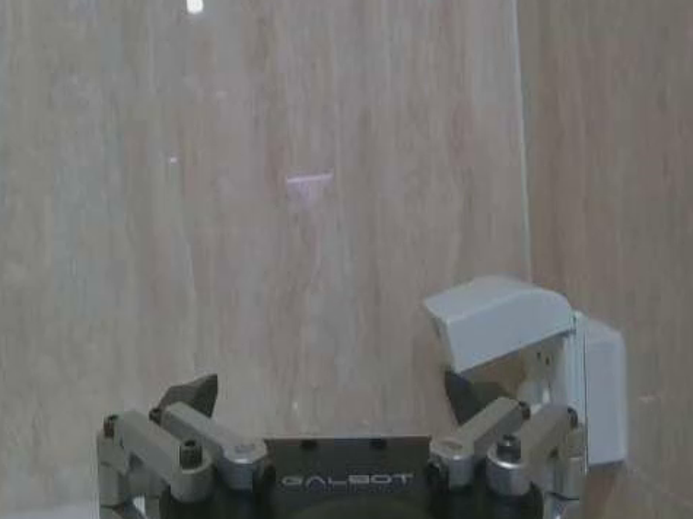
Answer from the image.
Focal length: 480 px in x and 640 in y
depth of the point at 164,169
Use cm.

47.5 cm.

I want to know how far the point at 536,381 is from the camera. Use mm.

419 mm.

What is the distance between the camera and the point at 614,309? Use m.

0.423 m.

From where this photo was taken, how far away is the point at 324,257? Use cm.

49.6 cm.

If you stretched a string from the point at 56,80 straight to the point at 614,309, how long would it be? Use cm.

55.1 cm.

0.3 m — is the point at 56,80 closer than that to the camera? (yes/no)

No.

